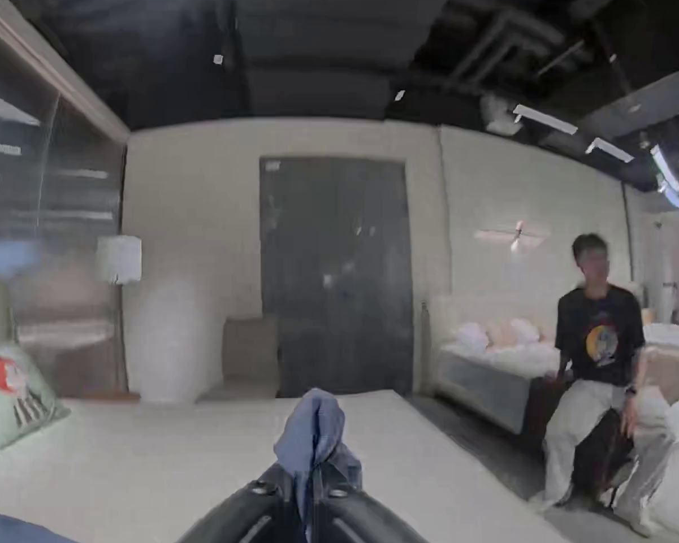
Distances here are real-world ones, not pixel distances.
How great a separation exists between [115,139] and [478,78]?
12.664 ft

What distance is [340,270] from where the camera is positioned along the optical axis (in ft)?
9.846

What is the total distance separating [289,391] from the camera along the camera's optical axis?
280.4 cm

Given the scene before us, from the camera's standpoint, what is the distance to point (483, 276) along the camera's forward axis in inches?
127.54

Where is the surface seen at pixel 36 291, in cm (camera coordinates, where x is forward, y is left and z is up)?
(137.7, 183.9, -2.9)

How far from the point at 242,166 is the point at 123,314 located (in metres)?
1.817

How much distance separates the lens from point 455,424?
6.915 feet

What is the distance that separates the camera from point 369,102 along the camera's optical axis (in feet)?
9.409

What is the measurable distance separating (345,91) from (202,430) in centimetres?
287.1

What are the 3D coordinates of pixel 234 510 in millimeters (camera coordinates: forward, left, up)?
(65, 27, -62)

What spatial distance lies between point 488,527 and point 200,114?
3660mm

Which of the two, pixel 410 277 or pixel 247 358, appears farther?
pixel 410 277

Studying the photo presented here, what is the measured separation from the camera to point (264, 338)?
197.0 centimetres

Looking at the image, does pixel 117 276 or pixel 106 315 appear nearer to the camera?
pixel 117 276

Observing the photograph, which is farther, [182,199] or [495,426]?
[182,199]

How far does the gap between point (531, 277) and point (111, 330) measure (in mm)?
4370

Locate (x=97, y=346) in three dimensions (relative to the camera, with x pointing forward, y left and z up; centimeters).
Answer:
(203.7, 193.9, -53.0)

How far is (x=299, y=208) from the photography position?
2.981 meters

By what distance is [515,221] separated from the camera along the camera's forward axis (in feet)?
11.099

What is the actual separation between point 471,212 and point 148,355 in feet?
11.708

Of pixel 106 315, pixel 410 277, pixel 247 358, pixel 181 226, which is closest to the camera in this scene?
pixel 247 358

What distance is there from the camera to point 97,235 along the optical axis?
7.248 feet

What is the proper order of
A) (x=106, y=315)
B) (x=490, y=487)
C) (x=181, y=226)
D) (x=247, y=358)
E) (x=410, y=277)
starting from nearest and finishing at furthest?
(x=490, y=487) → (x=247, y=358) → (x=106, y=315) → (x=181, y=226) → (x=410, y=277)
